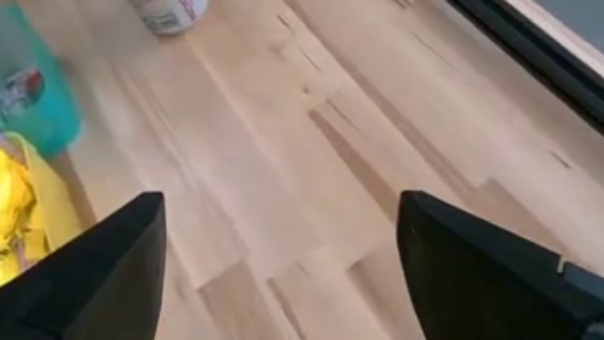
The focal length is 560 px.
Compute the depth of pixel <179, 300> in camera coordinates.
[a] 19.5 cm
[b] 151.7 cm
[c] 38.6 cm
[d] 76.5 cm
c
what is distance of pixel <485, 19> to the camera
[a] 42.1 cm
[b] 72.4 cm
a
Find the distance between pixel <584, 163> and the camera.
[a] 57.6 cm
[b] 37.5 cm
b
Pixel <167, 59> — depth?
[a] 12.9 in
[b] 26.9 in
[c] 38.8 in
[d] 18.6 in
d
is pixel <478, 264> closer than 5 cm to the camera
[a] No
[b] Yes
a
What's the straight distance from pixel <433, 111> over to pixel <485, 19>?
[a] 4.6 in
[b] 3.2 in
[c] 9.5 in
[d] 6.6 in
b
